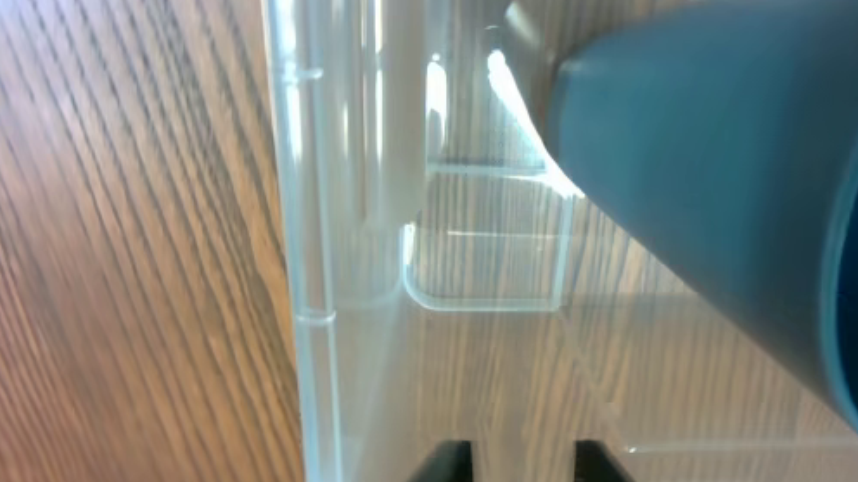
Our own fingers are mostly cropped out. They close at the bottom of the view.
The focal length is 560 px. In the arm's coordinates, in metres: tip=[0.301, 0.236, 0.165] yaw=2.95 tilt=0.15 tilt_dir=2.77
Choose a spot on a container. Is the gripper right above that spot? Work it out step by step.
Container: at (500, 329)
Where the gripper would land: (456, 177)
Error right in the image ~ 0.020 m
Error up in the image ~ -0.080 m
Image right, in the arm's axes = (cos(yaw), sin(yaw)) = (cos(2.95), sin(2.95)) = (-0.982, 0.190)
Image up, in the arm's axes = (-sin(yaw), cos(yaw)) = (-0.190, -0.982)
Move = error right * image right + error up * image up = 0.020 * (-0.982, 0.190) + (-0.080) * (-0.190, -0.982) = (-0.004, 0.082) m
Target = tip + move = (0.301, 0.236) + (-0.004, 0.082) = (0.297, 0.318) m
Length of the move = sqrt((-0.004)**2 + 0.082**2) = 0.082 m
Lined up (within 0.02 m)? 0.082 >= 0.02, so no
